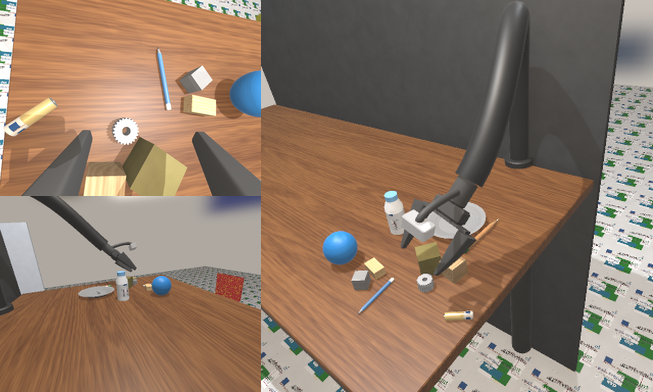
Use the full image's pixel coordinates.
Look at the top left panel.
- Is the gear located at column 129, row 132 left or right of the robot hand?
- Left, judging by the image.
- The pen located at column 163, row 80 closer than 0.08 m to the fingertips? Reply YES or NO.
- NO
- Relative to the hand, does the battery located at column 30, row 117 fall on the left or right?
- Left!
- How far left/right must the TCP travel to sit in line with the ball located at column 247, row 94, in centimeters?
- It comes to 15.9 cm right.
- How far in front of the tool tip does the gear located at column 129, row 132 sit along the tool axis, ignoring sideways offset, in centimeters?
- Approx. 3.4 cm.
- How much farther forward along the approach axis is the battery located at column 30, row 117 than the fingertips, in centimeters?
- The battery located at column 30, row 117 is 2.8 cm ahead.
